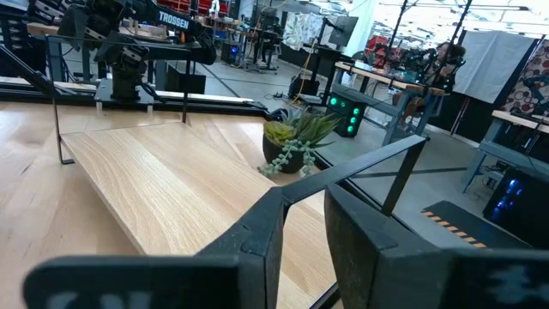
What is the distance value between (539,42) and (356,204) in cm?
466.4

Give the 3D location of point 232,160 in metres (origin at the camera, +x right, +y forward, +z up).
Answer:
(-0.067, 0.449, -0.009)

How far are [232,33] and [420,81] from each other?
3028 mm

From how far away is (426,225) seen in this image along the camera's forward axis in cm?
195.7

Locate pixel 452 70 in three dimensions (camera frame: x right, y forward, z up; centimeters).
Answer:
(201.8, 309.4, 95.2)

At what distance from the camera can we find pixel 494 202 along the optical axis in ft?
7.494

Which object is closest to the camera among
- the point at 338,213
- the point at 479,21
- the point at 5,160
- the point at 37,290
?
the point at 37,290

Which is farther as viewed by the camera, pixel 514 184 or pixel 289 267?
pixel 514 184

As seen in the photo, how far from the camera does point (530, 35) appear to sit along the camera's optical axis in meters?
3.381

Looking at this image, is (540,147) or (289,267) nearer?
(289,267)

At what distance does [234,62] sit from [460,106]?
3.606 meters

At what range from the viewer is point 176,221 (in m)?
0.290

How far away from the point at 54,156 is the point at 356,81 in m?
3.679

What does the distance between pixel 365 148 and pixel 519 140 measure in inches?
55.81

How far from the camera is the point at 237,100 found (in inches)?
32.66

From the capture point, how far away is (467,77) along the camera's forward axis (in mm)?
3836

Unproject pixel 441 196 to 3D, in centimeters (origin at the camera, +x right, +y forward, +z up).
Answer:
(147.1, 241.1, -36.6)

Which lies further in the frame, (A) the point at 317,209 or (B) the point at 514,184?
(B) the point at 514,184

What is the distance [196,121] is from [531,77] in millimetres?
4191

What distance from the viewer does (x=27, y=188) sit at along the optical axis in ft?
1.146

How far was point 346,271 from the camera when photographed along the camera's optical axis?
0.084 metres

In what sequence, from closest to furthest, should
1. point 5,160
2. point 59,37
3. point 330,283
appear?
point 330,283, point 5,160, point 59,37

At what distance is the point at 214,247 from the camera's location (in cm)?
6.1
